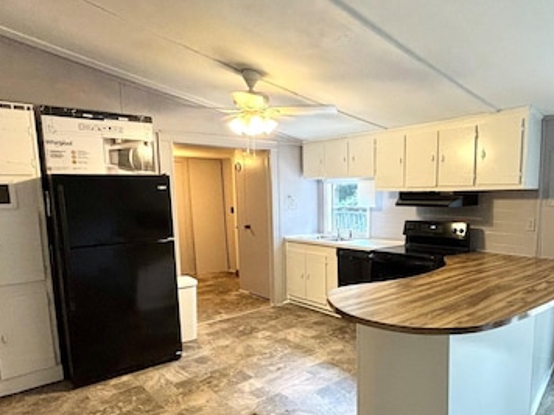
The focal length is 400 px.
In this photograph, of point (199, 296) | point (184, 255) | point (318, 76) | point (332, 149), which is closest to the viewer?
point (318, 76)

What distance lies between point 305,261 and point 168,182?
2050 mm

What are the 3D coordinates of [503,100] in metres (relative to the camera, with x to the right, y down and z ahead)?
(1.75, -0.82, 2.84)

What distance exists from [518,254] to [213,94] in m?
3.26

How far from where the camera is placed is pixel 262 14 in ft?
7.38

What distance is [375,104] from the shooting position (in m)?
3.42

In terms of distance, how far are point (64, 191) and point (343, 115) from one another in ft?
7.88

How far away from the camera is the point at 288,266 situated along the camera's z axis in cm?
528

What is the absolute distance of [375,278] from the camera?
3792mm

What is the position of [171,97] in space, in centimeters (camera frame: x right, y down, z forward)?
(-98, -108, 439)

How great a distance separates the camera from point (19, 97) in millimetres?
3658

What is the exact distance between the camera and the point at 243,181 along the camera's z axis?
19.2 ft

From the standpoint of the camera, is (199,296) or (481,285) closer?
(481,285)

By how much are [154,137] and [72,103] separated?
29.0 inches

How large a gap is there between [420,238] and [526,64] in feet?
6.99

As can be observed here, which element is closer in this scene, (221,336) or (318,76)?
(318,76)

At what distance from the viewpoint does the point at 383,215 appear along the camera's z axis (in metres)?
4.68

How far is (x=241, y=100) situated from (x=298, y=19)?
0.78 meters

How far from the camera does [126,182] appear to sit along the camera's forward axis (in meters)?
3.45

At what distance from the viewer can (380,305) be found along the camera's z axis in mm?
1776

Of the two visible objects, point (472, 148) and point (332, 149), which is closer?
point (472, 148)

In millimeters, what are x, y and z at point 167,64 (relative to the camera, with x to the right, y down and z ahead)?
(-804, -1106, 3477)

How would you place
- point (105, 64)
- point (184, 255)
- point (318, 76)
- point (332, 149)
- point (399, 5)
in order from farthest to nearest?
1. point (184, 255)
2. point (332, 149)
3. point (105, 64)
4. point (318, 76)
5. point (399, 5)
